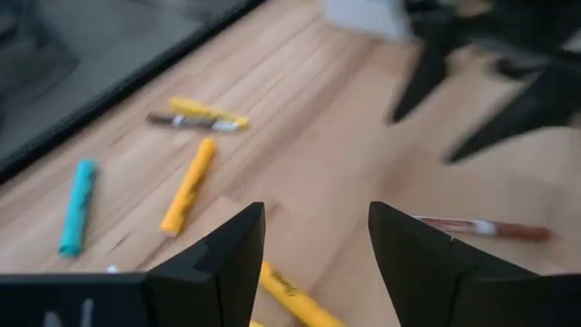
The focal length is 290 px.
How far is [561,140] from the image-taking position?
30.4 cm

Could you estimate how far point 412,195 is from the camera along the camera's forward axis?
288 mm

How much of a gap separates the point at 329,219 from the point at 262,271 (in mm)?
81

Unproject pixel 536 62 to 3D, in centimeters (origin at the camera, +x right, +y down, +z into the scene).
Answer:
(15.2, -6.5, 18.3)

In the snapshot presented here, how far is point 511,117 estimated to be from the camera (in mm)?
177

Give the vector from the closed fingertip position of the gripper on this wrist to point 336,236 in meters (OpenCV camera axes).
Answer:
(0.030, 0.046, 0.164)

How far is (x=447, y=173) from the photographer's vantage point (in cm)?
29.7

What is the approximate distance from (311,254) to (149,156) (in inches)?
9.40

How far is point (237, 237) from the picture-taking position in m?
0.076

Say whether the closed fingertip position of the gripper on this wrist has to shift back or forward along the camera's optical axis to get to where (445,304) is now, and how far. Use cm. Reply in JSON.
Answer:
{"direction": "back", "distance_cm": 4.6}

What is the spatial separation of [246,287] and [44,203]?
1.254 ft

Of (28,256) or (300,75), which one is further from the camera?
(300,75)

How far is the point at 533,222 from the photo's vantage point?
0.257 m

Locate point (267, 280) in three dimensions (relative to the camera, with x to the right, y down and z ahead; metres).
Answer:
(-0.021, 0.094, 0.243)

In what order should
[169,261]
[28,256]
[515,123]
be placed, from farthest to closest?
[28,256] → [515,123] → [169,261]

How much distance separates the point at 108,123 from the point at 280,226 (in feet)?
1.004

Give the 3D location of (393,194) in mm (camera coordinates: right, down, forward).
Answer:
(100, 28, 292)

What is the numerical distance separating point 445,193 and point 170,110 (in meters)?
0.363

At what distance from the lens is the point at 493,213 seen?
26.7 centimetres

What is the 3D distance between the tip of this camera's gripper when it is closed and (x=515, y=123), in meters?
0.152

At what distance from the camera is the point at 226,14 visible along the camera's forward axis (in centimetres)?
53.7

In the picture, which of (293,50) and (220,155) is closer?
(220,155)

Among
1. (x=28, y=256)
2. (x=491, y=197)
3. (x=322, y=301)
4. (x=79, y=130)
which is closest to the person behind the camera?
(x=322, y=301)

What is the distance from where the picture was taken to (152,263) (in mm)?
280

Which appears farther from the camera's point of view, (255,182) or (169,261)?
(255,182)

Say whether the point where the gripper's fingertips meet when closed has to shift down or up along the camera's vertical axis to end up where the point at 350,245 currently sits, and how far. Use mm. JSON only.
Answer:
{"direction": "down", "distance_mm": 53}

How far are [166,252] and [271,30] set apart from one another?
40.1 centimetres
